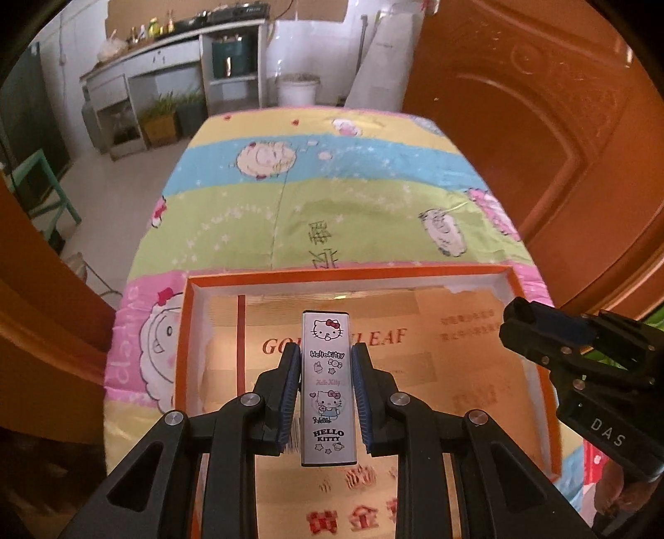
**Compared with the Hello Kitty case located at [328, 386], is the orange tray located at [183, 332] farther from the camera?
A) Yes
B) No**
A

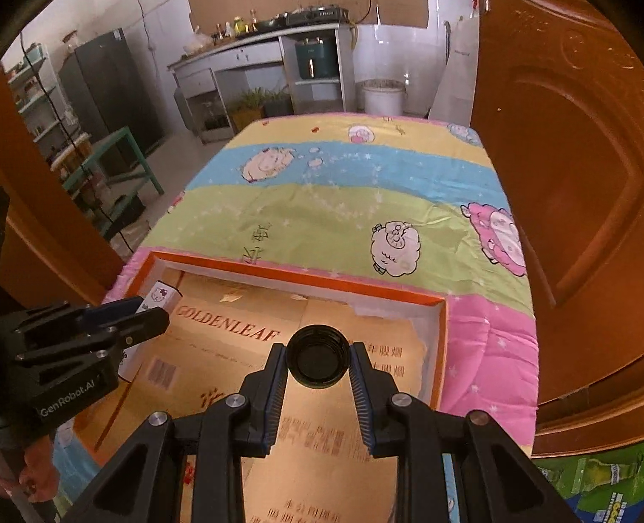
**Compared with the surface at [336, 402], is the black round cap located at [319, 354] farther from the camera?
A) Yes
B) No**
B

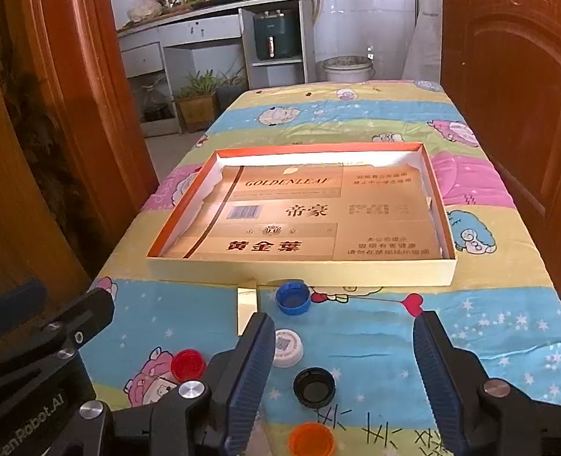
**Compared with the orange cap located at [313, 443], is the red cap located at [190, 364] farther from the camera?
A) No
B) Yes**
B

